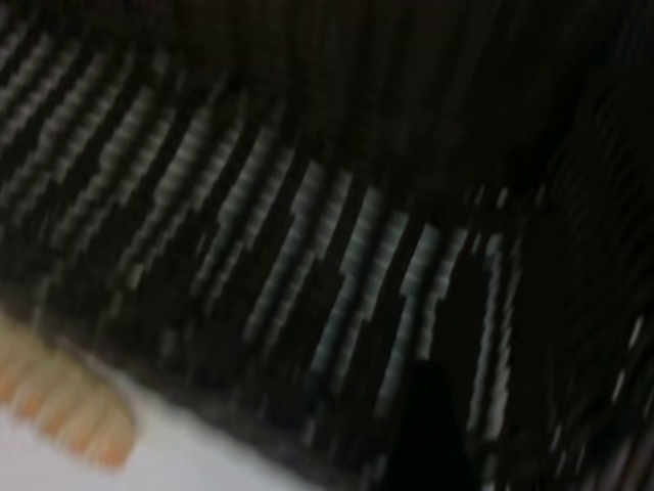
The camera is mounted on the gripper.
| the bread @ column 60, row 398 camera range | 44 cm. |
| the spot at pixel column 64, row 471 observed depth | 48 cm. |
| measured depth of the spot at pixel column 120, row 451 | 45 cm. |
